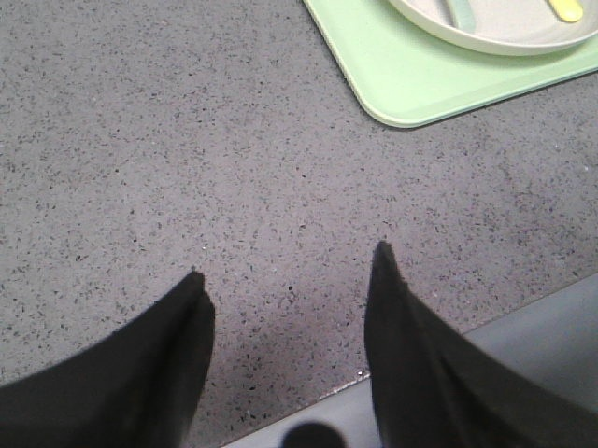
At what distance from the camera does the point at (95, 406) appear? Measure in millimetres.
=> 63 mm
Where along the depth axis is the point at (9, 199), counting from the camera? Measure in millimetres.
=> 291 mm
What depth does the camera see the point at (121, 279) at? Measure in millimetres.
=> 274 mm
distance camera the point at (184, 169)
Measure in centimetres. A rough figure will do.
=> 31 cm
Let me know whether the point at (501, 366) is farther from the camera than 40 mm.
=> yes
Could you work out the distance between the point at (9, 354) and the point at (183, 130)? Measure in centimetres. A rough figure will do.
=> 17 cm
